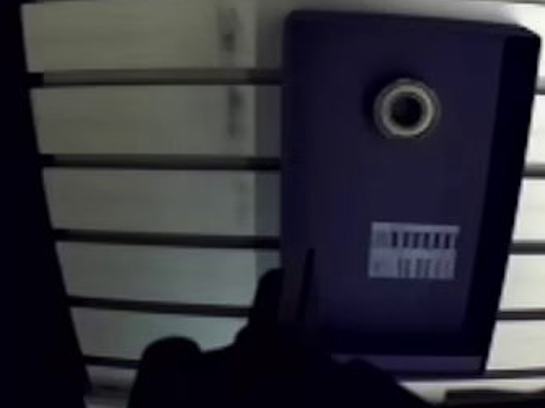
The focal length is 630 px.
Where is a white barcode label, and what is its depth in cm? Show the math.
Position in the image: (412, 248)
Endpoints: (369, 249), (455, 253)
Apparent size = sqrt((455 - 369)^2 + (253 - 249)^2) = 86 px
Actual size ≈ 5.1 cm
Distance from the camera = focal length * actual size / apparent size = 630 * 5.1 / 86 = 37.4 cm
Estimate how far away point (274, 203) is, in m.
0.358
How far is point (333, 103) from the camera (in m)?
0.329
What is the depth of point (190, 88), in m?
0.330
